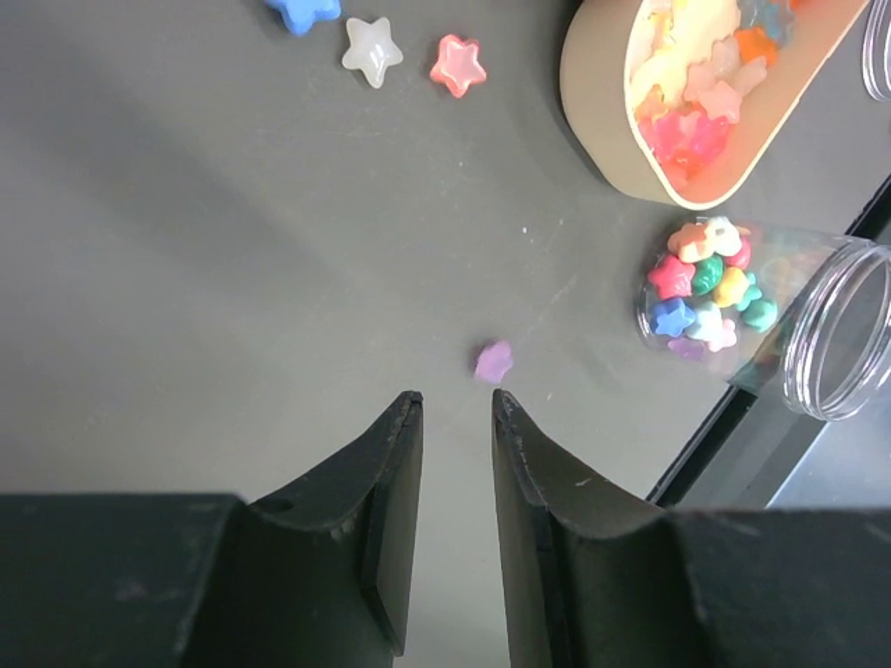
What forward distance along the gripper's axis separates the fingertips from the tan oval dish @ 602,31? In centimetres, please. Approximately 13.3 cm
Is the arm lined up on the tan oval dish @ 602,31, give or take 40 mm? No
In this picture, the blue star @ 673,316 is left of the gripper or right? Right
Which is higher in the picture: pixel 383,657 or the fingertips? The fingertips
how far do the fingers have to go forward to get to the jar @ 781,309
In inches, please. Approximately 3.3 in
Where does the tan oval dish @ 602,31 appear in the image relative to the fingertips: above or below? Above
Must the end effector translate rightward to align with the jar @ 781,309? Yes
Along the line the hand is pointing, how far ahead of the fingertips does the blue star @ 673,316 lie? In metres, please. Approximately 0.114 m
